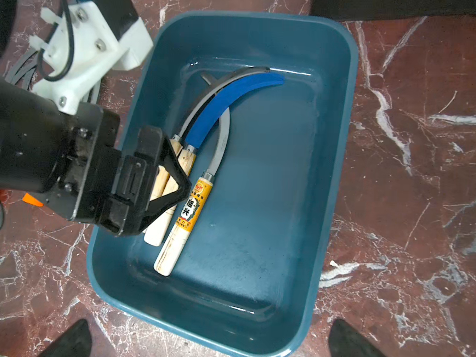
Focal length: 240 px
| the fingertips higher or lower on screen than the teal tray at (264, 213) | lower |
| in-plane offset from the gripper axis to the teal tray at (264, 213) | 7.1cm to the right, then 7.2cm down |
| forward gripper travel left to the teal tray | 20.8cm |
